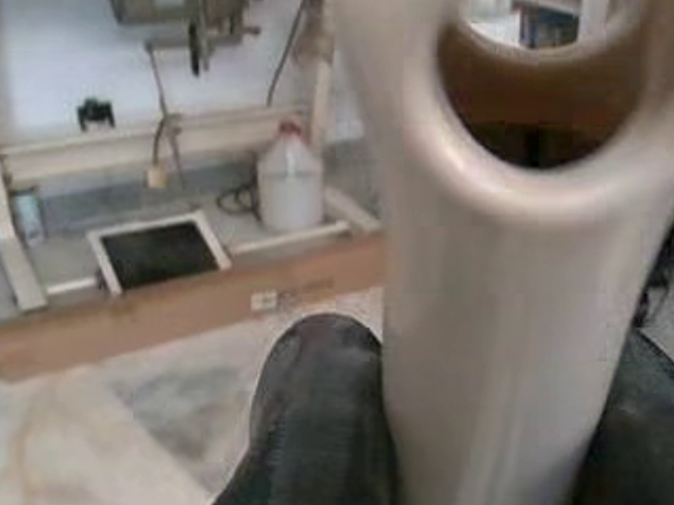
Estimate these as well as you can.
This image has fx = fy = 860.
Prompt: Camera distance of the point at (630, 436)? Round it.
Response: 8 cm

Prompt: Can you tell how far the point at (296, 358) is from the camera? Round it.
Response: 10 cm

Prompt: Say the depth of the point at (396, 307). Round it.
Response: 8 cm

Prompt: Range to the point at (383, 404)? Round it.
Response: 8 cm

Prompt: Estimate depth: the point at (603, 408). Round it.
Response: 8 cm

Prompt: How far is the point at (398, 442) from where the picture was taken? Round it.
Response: 8 cm

